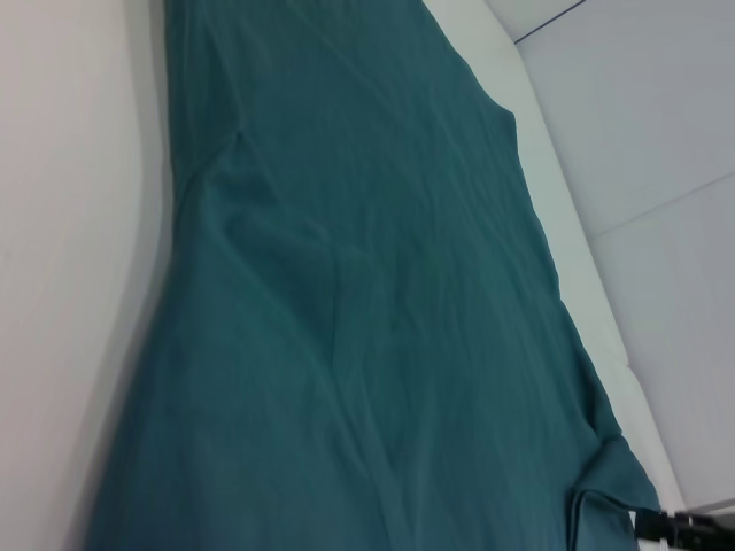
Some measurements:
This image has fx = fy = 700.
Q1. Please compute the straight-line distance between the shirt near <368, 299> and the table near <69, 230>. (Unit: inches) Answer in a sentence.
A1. The direct distance between the shirt near <368, 299> and the table near <69, 230> works out to 6.5 inches.

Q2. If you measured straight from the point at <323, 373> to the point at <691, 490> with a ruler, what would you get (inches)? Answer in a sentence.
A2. The real-world distance between the point at <323, 373> and the point at <691, 490> is approximately 26.2 inches.

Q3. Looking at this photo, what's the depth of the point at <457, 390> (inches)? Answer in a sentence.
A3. Looking through the camera, the point at <457, 390> is about 15.8 inches away.

